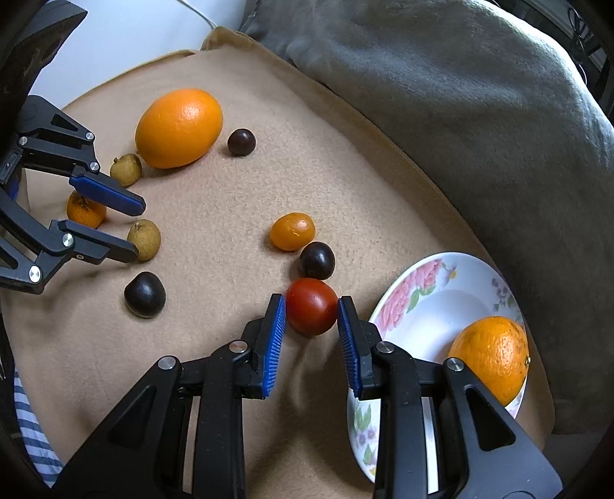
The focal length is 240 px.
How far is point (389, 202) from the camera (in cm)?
18.8
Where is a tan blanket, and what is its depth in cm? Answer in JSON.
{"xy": [230, 192], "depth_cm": 16.8}
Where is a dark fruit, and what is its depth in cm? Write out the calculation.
Pixel: (317, 260)
Edge pixels: (299, 257), (335, 263)
Size in the image = √((335 − 299)² + (263 − 257)²) = 36 px
Actual size ≈ 2.2 cm
Depth = focal length × actual size ÷ size in the image = 240 × 2.2 ÷ 36 = 14.7 cm
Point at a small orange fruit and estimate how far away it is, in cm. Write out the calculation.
Pixel: (292, 231)
Edge pixels: (273, 246), (310, 217)
Size in the image = √((310 − 273)² + (246 − 217)²) = 47 px
Actual size ≈ 3.0 cm
Depth = focal length × actual size ÷ size in the image = 240 × 3.0 ÷ 47 = 15.3 cm
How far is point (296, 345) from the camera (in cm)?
13.2
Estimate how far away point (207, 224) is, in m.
0.154
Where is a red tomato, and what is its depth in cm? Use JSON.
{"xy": [312, 306], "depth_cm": 11.7}
